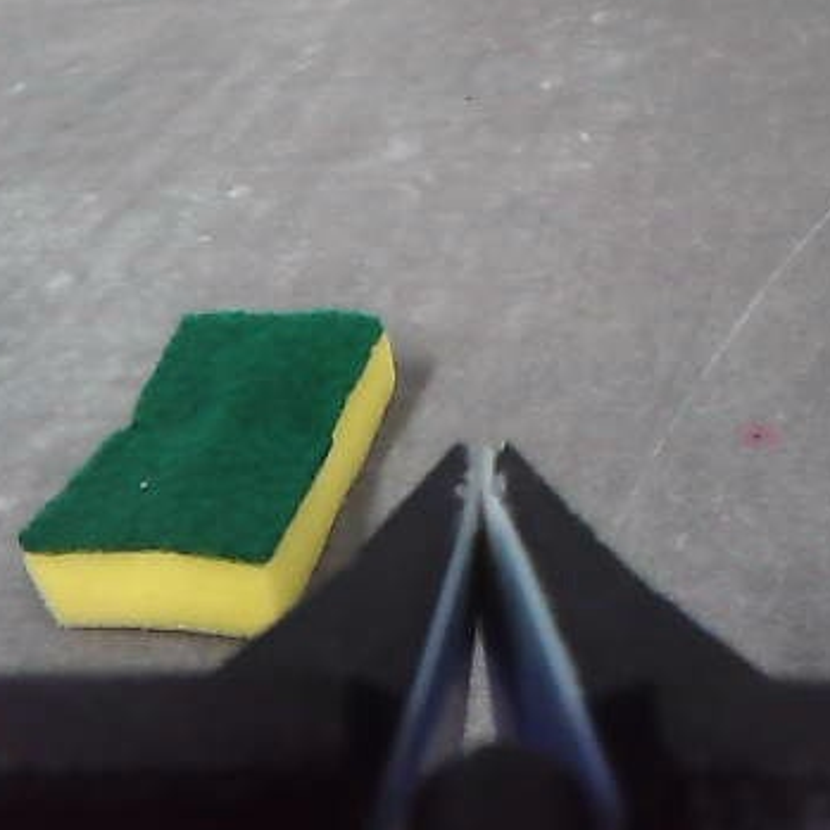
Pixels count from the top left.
<question>What's the remaining forward stroke to the sponge at (191, 526) in cm? Leave out the unit.</question>
<answer>10.8</answer>
<question>My camera shows the sponge at (191, 526); should I move up or down in this frame to point straight at it?</question>
<answer>down</answer>
<question>So is the sponge at (191, 526) left of the fingers, or right of them?</question>
<answer>left</answer>
